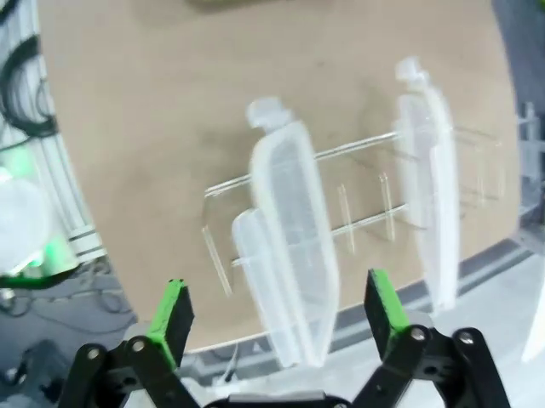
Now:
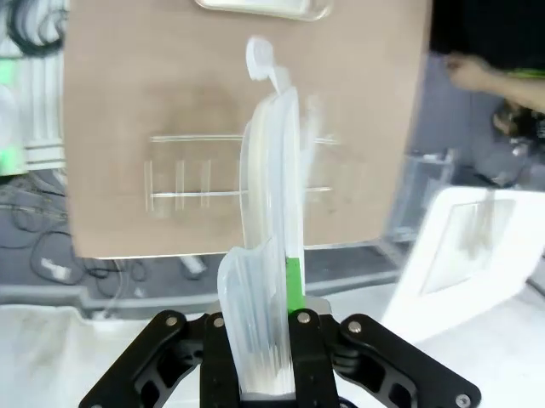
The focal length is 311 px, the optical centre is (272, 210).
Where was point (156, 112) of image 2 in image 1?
[198, 155]
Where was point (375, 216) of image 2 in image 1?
[509, 204]
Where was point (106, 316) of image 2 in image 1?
[226, 379]
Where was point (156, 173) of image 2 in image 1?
[225, 236]
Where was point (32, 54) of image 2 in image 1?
[38, 135]
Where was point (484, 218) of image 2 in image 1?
out of view
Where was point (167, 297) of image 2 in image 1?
hidden
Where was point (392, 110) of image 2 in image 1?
[490, 63]
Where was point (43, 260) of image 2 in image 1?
hidden
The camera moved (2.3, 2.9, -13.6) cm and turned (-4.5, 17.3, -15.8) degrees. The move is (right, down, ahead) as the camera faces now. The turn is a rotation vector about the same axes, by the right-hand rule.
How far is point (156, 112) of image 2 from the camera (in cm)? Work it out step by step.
In image 1: (198, 155)
Lens distortion: too large to triangulate
Depth ~ 40.5 cm
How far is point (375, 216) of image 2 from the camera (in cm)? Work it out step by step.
In image 1: (509, 204)
Lens distortion: too large to triangulate
Depth ~ 61.9 cm
